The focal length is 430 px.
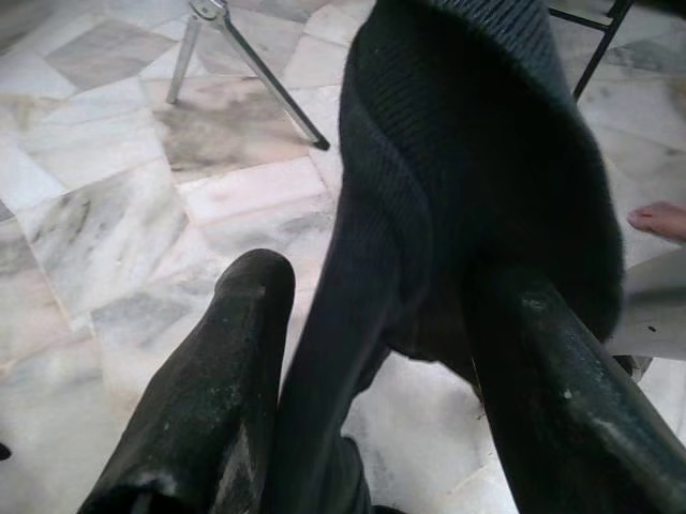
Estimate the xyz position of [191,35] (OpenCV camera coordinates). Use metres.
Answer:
(-0.306, -0.451, 0.855)

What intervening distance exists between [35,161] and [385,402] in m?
0.957

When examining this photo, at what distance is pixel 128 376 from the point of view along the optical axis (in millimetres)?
780

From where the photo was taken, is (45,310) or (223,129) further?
(223,129)

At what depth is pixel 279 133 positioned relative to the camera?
103.0 cm

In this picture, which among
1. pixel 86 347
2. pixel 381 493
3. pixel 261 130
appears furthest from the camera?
pixel 261 130

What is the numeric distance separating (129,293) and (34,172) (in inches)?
16.22

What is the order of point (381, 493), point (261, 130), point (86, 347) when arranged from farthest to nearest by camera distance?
point (261, 130)
point (86, 347)
point (381, 493)

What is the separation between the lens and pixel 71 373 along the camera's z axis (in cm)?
78.4

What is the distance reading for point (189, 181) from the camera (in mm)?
969

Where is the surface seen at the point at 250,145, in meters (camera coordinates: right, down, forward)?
(-0.222, -0.273, 1.015)

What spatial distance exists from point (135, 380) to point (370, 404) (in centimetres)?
42.6

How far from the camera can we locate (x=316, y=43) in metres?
1.170

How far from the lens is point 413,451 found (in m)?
0.703

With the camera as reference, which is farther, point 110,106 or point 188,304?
point 110,106

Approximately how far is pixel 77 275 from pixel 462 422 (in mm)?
793

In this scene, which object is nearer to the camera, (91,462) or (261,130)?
(91,462)

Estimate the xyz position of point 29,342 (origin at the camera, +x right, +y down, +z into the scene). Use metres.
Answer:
(-0.595, 0.153, 0.809)

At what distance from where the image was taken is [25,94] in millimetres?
1087

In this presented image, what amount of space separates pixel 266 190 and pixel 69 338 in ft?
1.593

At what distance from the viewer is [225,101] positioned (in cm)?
107.6

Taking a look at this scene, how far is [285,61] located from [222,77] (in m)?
0.172

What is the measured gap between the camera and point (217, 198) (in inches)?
37.34
